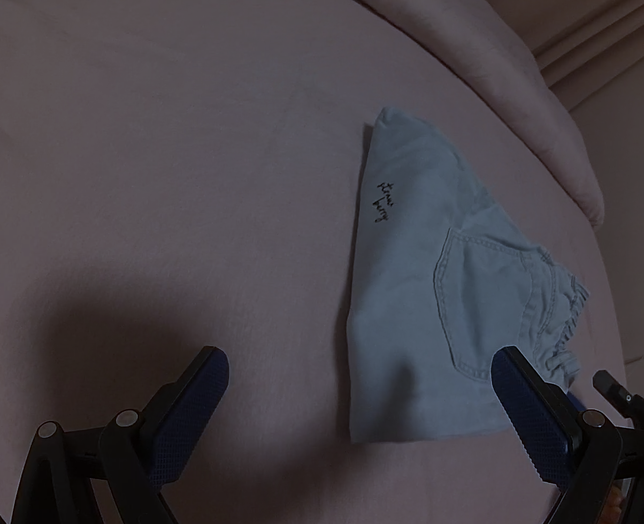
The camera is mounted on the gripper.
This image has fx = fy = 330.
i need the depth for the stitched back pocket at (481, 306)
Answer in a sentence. From where the picture was taken, the stitched back pocket at (481, 306) is about 18.2 cm away.
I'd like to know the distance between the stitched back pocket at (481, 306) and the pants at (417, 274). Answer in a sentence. A string stretched from the stitched back pocket at (481, 306) to the pants at (417, 274) would measure 5.2 cm.
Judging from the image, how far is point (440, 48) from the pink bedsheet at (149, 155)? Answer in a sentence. Going straight from point (440, 48) to the pink bedsheet at (149, 155) covers 43.0 cm.
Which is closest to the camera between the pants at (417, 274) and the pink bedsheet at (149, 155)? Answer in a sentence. Comparing the pants at (417, 274) with the pink bedsheet at (149, 155), the nearer to the camera is the pink bedsheet.
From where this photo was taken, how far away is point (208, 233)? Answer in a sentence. The image puts point (208, 233) at a depth of 14.4 cm.
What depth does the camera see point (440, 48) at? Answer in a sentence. The range from the camera to point (440, 48) is 38.1 cm.
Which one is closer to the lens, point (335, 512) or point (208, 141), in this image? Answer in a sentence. Looking at point (335, 512) and point (208, 141), what sits nearer the lens is point (335, 512).
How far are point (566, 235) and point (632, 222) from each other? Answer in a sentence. The direct distance between point (566, 235) and point (632, 222) works out to 70.5 cm.
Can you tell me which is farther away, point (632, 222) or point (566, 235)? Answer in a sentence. Of point (632, 222) and point (566, 235), the one with the larger depth is point (632, 222).
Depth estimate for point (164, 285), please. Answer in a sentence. Point (164, 285) sits 12.6 cm from the camera.
